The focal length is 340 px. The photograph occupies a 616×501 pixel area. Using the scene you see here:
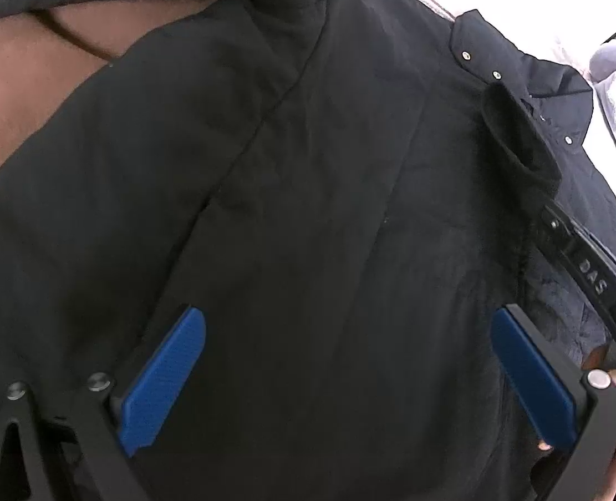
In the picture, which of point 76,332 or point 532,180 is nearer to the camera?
point 76,332

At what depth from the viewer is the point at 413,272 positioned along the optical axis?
0.685 feet

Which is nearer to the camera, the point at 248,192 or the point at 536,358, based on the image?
the point at 536,358

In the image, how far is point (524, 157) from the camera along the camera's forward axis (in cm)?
25.4

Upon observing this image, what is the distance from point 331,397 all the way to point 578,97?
0.528 metres

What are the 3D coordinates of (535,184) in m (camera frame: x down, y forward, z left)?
(-0.053, 0.240, -0.191)

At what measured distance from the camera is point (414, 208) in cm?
22.3

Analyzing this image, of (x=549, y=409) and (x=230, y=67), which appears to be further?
(x=230, y=67)

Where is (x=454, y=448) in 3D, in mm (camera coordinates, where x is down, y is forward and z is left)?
(126, 174, -86)

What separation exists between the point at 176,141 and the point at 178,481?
0.155m

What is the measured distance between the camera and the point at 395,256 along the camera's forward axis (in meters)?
0.208

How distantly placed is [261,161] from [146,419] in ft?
0.440

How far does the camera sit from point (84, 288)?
0.350 ft

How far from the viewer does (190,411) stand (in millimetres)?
141

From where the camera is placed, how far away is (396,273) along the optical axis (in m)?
0.204

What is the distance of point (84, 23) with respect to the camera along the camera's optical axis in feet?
0.369

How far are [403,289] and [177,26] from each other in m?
0.190
